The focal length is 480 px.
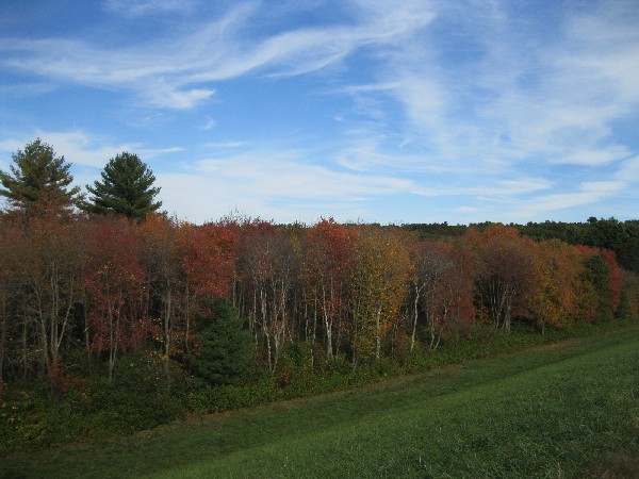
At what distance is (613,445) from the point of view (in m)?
10.1

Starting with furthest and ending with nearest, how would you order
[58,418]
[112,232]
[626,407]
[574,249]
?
[574,249] → [112,232] → [58,418] → [626,407]

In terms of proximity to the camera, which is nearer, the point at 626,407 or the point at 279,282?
the point at 626,407

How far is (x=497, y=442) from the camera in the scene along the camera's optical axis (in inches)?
493

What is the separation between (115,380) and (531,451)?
21.9 m

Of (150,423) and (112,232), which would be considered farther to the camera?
(112,232)

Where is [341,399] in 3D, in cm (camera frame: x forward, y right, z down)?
(2914, 132, 968)

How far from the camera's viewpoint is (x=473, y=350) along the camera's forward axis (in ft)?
139

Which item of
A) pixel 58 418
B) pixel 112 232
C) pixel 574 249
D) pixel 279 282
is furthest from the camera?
pixel 574 249

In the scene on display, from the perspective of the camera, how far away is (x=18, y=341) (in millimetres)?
26797

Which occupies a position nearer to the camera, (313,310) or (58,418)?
(58,418)

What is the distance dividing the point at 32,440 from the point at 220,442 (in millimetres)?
8298

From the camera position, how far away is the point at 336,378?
32.2 meters

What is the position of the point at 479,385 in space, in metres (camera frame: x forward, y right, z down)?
(28.77, 9.55, 8.73)

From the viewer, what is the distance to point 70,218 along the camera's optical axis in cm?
3750

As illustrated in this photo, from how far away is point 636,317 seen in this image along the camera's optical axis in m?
64.2

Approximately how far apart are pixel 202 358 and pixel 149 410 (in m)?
4.45

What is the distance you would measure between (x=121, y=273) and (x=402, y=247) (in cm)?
2074

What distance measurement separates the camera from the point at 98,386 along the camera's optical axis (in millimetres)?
26141

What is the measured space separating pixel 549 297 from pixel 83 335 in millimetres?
44696

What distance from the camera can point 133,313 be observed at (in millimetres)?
31984

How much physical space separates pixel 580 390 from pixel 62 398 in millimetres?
24072

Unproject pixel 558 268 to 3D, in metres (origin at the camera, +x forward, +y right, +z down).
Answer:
(52.50, 26.01, 3.19)
